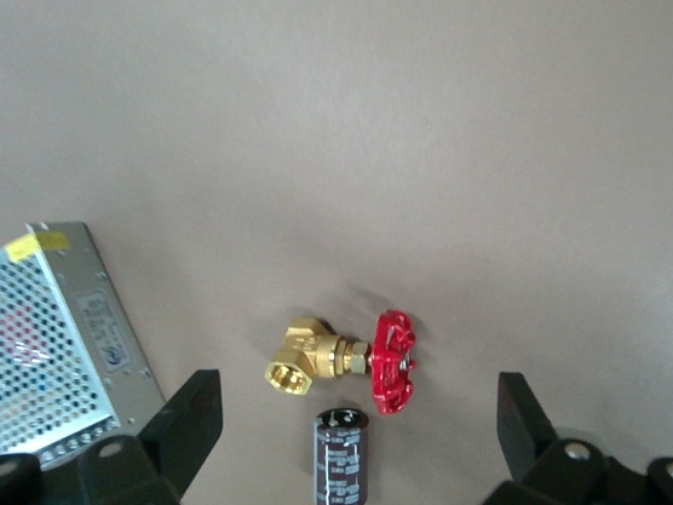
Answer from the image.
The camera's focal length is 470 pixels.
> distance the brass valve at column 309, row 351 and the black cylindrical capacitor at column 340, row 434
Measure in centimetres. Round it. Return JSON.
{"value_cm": 5}
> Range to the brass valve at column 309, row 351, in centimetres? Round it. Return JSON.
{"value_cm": 24}
